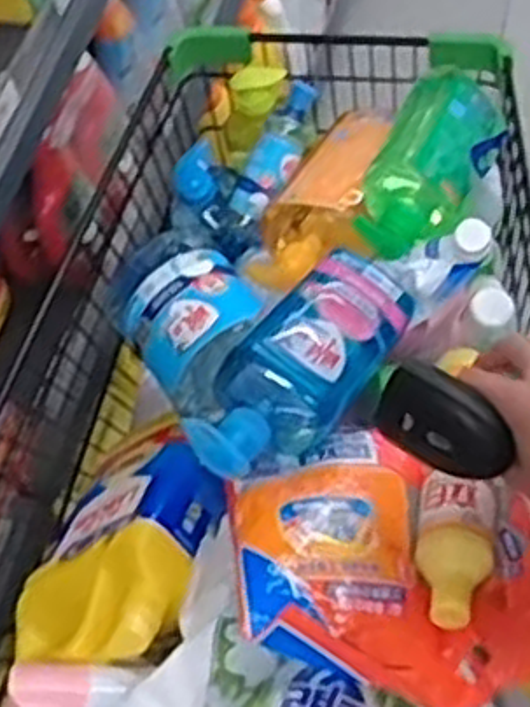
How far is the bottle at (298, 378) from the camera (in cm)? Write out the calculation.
Edges: (380, 262), (217, 476)
Real size ≈ 21.2 cm
Size in the image = √((380 - 217)² + (476 - 262)²) = 269 px
Focal length ≈ 1080 px
Depth = focal length · real size / size in the image = 1080 · 21.2 / 269 = 85.1 cm
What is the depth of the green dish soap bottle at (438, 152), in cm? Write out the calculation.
Edges: (474, 77), (380, 258)
Real size ≈ 20.0 cm
Size in the image = √((474 - 380)² + (258 - 77)²) = 204 px
Depth = focal length · real size / size in the image = 1080 · 20.0 / 204 = 105.9 cm
